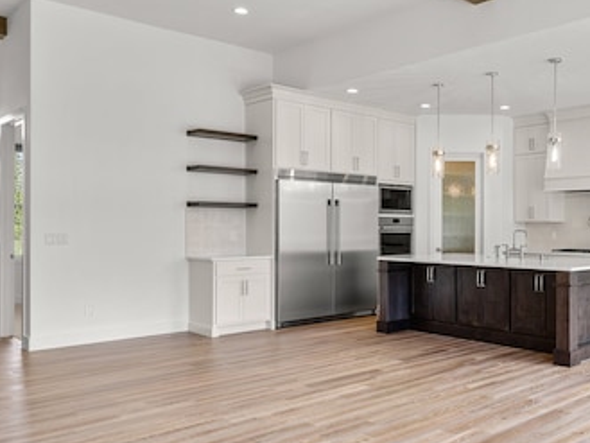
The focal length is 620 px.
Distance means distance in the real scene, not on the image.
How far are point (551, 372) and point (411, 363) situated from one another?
1152 millimetres

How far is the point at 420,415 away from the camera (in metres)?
3.82

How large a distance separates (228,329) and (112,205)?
1793 mm

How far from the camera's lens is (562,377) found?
4619mm

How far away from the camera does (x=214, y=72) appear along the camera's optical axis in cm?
753

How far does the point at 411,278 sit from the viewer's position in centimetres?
698

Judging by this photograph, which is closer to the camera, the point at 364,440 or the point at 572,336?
the point at 364,440

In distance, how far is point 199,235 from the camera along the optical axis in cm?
741

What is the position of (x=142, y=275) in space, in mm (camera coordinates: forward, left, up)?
(6943, 1603, -577)

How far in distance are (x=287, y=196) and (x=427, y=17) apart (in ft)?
8.65

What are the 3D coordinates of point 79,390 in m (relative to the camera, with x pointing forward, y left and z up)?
(4.73, 1.53, -1.22)

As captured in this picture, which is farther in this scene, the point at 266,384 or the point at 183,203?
the point at 183,203

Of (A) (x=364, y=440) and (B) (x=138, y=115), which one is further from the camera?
(B) (x=138, y=115)

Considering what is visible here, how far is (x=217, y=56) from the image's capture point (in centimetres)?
756

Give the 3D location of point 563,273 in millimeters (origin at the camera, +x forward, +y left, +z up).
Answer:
(5091, -2302, -446)

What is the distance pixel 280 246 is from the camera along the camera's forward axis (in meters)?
7.34

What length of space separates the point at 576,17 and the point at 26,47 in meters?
5.11

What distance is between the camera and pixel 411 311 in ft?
22.8

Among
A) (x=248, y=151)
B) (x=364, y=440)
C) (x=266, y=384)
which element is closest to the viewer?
(x=364, y=440)

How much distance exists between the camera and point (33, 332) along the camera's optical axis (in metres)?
6.23

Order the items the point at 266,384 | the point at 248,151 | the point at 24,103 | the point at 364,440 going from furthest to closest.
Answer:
the point at 248,151 > the point at 24,103 > the point at 266,384 > the point at 364,440

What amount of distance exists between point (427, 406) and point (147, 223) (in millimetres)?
4031

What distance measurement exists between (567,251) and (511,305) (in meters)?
2.76
